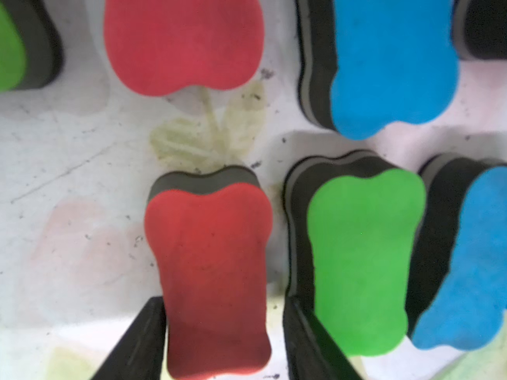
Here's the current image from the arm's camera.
[request] how should the end effector move to reach the red eraser seen at 212,271, relative to itself
Give it in centimetres. Use a full sentence.
[reply] The TCP reaches the red eraser seen at 212,271 after a tool-frame translation of 0.4 cm left, 2.2 cm up and 0.3 cm back.
